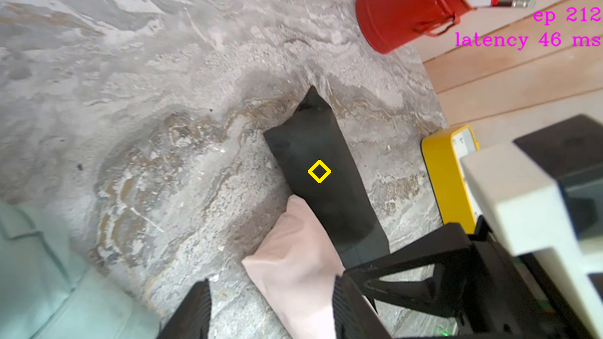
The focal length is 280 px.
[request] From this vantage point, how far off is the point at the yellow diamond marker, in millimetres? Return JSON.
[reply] {"estimate_mm": 231}
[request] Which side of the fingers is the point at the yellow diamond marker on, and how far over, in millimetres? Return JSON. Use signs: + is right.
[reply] {"right_mm": 39}
